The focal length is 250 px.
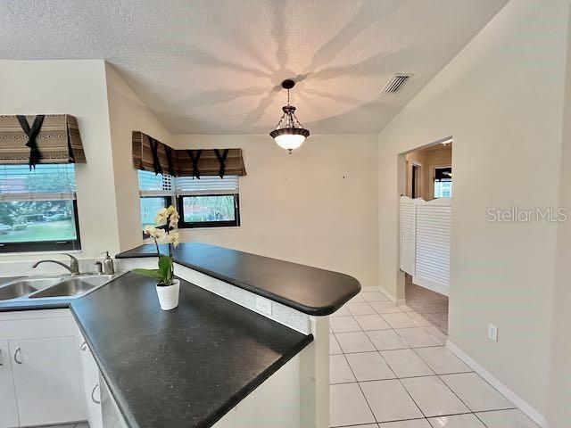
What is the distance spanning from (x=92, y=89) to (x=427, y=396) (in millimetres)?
3707

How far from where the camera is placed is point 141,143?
8.46 feet

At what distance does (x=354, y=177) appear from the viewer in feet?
13.0

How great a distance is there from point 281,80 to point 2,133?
2412mm

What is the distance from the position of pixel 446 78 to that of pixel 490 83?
54cm

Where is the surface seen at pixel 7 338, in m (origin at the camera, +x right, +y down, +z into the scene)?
(-1.81, 0.81, 1.61)

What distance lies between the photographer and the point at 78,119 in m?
2.11

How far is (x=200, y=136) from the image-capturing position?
374 centimetres

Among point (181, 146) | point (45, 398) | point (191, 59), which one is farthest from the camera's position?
point (181, 146)

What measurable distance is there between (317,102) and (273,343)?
9.02 ft

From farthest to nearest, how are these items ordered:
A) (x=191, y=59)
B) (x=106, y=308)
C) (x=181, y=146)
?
(x=181, y=146)
(x=191, y=59)
(x=106, y=308)

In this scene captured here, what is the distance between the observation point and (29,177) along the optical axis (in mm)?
2148

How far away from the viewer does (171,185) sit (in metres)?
3.70

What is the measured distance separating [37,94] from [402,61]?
3232 millimetres

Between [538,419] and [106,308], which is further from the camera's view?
[538,419]

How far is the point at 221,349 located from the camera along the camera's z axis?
1001 mm

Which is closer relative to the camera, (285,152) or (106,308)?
(106,308)

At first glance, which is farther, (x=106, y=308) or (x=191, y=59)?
(x=191, y=59)

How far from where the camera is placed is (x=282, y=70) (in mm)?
2383

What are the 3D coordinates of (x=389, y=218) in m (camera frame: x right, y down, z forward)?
(1.55, 0.06, 3.70)

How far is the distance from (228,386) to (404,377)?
1999 mm

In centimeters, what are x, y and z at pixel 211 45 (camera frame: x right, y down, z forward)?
(-62, -140, 205)

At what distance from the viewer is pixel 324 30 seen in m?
1.97
